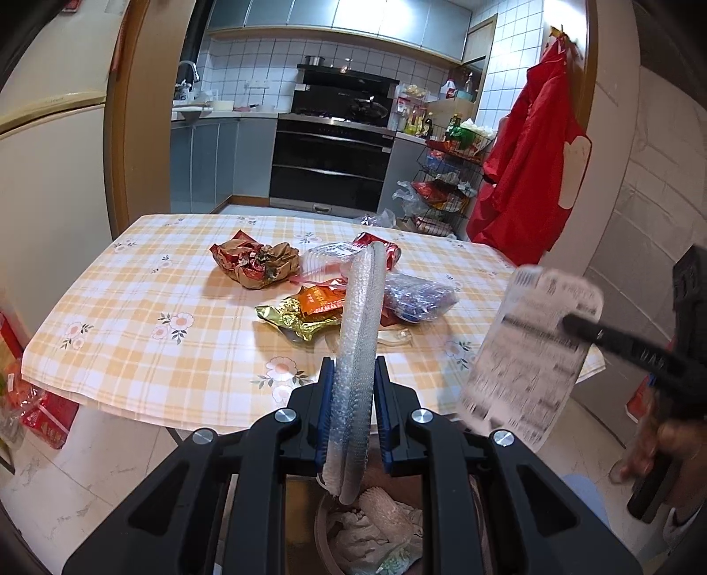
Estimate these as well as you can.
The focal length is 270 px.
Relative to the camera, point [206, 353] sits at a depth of 31cm.
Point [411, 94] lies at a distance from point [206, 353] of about 265cm.
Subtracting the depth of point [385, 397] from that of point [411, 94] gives 189cm.
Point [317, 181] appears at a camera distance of 205cm.
